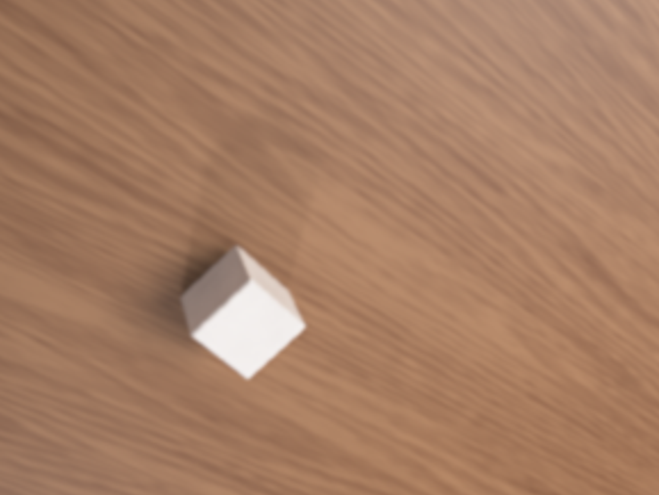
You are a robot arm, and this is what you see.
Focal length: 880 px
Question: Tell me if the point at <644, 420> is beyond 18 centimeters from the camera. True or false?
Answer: True

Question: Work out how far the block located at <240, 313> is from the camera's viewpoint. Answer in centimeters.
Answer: 29.8 centimeters

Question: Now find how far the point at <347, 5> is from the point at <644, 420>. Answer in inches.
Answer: 9.9 inches

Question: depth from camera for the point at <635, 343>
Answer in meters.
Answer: 0.393 meters

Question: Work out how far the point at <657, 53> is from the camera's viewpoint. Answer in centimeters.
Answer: 33.1 centimeters

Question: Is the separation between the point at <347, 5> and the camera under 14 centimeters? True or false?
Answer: False

